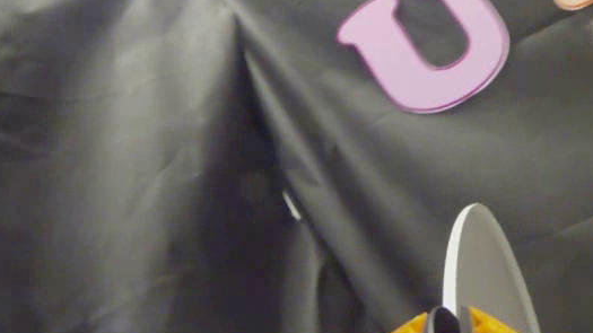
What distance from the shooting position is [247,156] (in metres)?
0.718

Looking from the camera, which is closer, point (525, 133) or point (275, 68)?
point (525, 133)

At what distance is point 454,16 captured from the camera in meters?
0.552

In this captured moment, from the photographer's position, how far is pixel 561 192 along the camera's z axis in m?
0.458

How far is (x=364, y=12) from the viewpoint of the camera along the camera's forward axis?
668 mm

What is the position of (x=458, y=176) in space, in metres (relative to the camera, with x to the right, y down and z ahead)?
(0.270, 0.021, 0.569)

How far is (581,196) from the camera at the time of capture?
1.436 feet

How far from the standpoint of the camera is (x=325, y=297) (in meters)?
0.611

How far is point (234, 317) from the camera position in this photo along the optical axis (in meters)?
0.519

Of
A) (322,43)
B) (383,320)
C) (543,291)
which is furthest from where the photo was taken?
(322,43)

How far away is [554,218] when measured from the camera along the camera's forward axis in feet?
1.537

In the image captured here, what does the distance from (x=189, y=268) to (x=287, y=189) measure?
287 millimetres

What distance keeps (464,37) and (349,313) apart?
1.985 feet

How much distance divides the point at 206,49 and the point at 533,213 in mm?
789

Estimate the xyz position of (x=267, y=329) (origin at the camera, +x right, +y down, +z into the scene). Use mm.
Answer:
(-74, 291, 535)

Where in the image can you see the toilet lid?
(481, 272)

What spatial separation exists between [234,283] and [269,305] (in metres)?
0.070

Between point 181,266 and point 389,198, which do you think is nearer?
point 181,266
